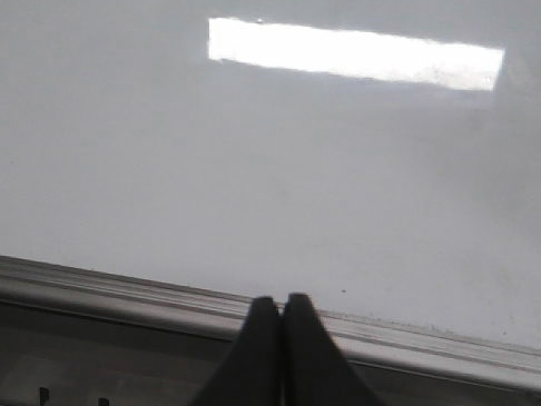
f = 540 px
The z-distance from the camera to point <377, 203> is 28 cm.
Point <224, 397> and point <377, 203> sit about 21 cm from each other.
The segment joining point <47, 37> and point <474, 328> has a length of 27 cm.
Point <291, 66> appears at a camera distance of 30 cm.
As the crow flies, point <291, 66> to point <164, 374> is 19 cm.
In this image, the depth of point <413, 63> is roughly 30 cm.
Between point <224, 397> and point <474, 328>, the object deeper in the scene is point <474, 328>.
